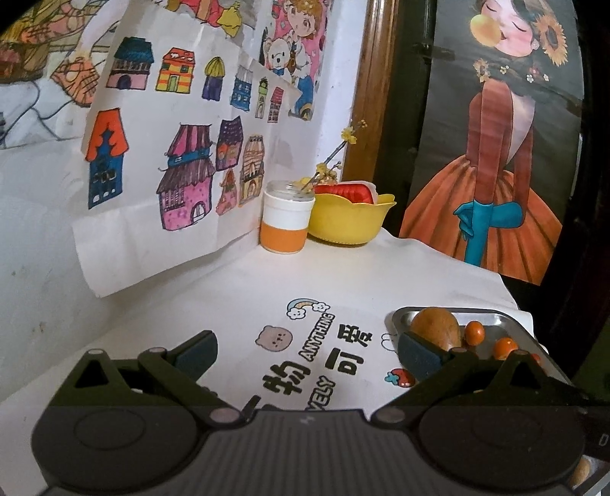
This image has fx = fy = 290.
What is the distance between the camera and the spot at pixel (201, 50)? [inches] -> 8.2 in
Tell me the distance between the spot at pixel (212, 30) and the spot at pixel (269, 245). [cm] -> 33.5 cm
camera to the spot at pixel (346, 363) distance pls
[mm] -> 252 mm
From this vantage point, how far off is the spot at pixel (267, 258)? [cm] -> 44.2 cm
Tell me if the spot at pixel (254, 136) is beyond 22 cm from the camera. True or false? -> true
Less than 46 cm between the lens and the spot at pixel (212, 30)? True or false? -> true
